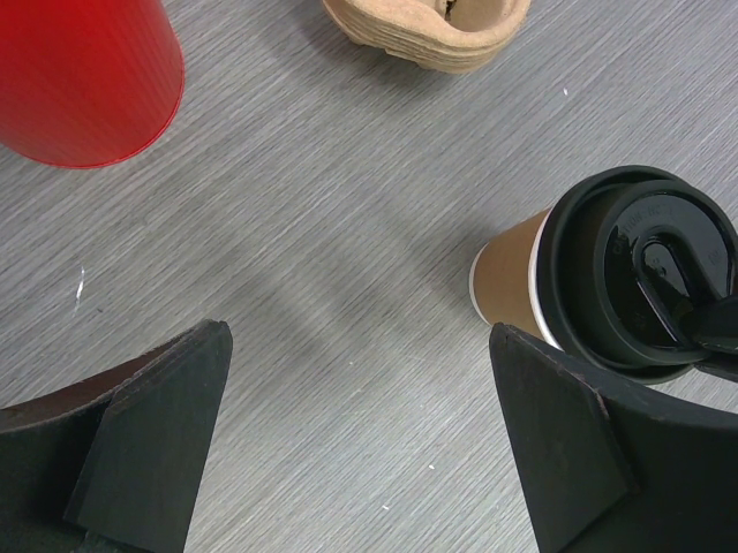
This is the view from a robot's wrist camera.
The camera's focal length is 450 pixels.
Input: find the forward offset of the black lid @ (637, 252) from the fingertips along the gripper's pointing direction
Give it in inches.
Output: 1.3 in
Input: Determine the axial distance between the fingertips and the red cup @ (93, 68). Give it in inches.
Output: 3.3 in
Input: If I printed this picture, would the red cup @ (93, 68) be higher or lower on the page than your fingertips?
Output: higher
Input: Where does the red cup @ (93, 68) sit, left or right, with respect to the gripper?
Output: left
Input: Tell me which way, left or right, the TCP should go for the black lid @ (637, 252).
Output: right
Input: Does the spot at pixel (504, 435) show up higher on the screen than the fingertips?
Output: no
